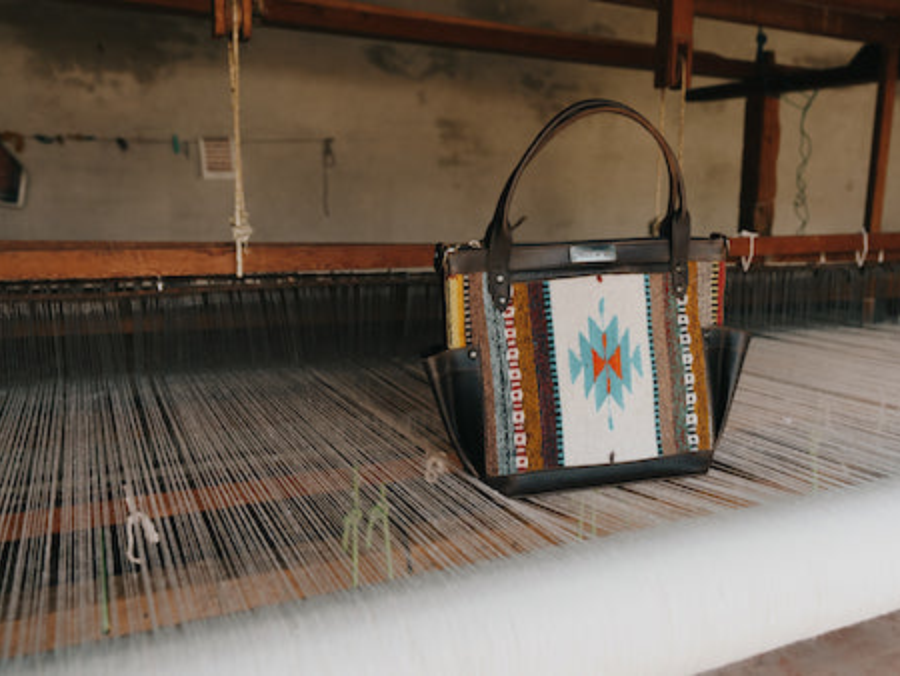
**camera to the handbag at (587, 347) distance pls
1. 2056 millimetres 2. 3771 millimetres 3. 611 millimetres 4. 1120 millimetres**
4

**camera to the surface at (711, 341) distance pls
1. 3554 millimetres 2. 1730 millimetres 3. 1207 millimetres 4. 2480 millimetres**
3

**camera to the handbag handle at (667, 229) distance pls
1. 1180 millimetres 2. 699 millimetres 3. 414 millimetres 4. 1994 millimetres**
1

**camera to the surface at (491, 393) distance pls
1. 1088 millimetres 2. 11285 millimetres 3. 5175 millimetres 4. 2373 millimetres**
1

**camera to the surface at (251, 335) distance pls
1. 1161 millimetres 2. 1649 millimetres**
2

